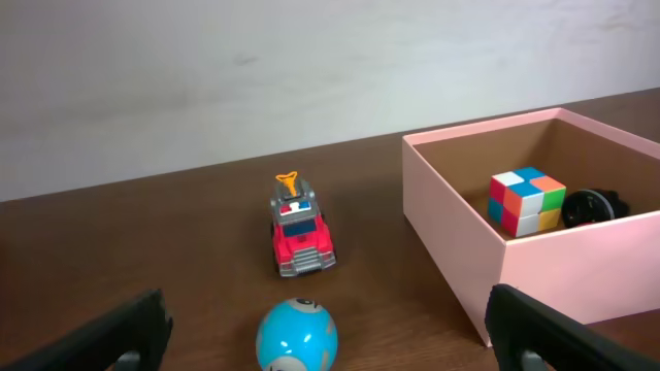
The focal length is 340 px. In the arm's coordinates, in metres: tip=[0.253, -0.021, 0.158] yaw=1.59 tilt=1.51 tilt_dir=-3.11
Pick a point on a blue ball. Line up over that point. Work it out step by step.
Blue ball: pixel (296, 335)
Going straight down, the gripper lands: below the picture
Offset right in the picture ≈ -0.037 m
Offset up in the picture ≈ 0.081 m
Picture right, in the arm's axes = (cos(yaw), sin(yaw)) = (cos(1.59), sin(1.59)) = (-0.019, 1.000)
Picture up, in the arm's axes = (-sin(yaw), cos(yaw)) = (-1.000, -0.019)
Move = offset right · picture right + offset up · picture up = -0.037 · (-0.019, 1.000) + 0.081 · (-1.000, -0.019) = (-0.080, -0.039) m
Target = tip + move = (0.253, -0.021) + (-0.080, -0.039) = (0.173, -0.060) m
Distance to move = √((-0.080)² + (-0.039)²) = 0.089 m
Lined up to begin with (within 0.02 m)? 0.089 ≥ 0.02, so no
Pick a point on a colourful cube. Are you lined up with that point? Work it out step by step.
Colourful cube: pixel (526, 201)
Going straight down, the gripper lands: below the picture
Offset right in the picture ≈ 0.180 m
Offset up in the picture ≈ 0.215 m
Picture right, in the arm's axes = (cos(yaw), sin(yaw)) = (cos(1.59), sin(1.59)) = (-0.019, 1.000)
Picture up, in the arm's axes = (-sin(yaw), cos(yaw)) = (-1.000, -0.019)
Move = offset right · picture right + offset up · picture up = 0.180 · (-0.019, 1.000) + 0.215 · (-1.000, -0.019) = (-0.218, 0.176) m
Target = tip + move = (0.253, -0.021) + (-0.218, 0.176) = (0.035, 0.155) m
Distance to move = √((-0.218)² + 0.176²) = 0.280 m
Lined up (within 0.02 m)? 0.280 ≥ 0.02, so no
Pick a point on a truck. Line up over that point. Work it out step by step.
Truck: pixel (303, 247)
Going straight down, the gripper lands: below the picture
Offset right in the picture ≈ -0.042 m
Offset up in the picture ≈ 0.189 m
Picture right, in the arm's axes = (cos(yaw), sin(yaw)) = (cos(1.59), sin(1.59)) = (-0.019, 1.000)
Picture up, in the arm's axes = (-sin(yaw), cos(yaw)) = (-1.000, -0.019)
Move = offset right · picture right + offset up · picture up = -0.042 · (-0.019, 1.000) + 0.189 · (-1.000, -0.019) = (-0.188, -0.046) m
Target = tip + move = (0.253, -0.021) + (-0.188, -0.046) = (0.065, -0.067) m
Distance to move = √((-0.188)² + (-0.046)²) = 0.194 m
Lined up to begin with (within 0.02 m)? 0.194 ≥ 0.02, so no
